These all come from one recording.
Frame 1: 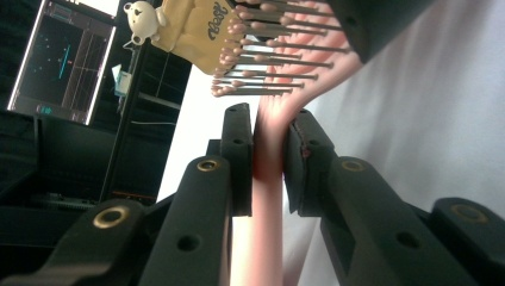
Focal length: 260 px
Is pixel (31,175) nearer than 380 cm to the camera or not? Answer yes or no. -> yes
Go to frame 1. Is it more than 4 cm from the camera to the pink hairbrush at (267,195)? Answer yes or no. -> yes
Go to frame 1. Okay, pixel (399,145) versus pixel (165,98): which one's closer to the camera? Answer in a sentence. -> Pixel (399,145) is the nearer one.
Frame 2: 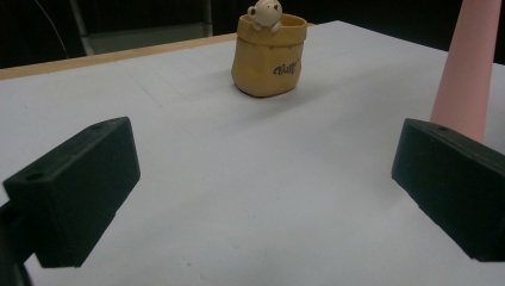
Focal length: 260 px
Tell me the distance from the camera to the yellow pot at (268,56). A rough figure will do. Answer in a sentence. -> It's about 27 cm away.
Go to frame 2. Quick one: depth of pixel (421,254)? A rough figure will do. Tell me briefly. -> 16 cm or so.
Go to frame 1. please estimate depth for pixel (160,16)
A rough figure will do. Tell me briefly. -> Approximately 22 cm.
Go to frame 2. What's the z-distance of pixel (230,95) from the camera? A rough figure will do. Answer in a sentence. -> I'd estimate 30 cm.
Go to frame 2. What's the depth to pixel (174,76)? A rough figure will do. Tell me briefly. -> Depth: 33 cm.
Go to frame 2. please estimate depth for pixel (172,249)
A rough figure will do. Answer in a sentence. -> The camera is 15 cm from pixel (172,249).
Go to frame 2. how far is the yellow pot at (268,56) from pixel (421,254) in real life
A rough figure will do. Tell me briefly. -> About 21 cm apart.
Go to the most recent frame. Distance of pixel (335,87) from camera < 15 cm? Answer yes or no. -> no
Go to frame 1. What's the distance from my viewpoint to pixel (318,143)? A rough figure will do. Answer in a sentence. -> I'd say 9 cm.
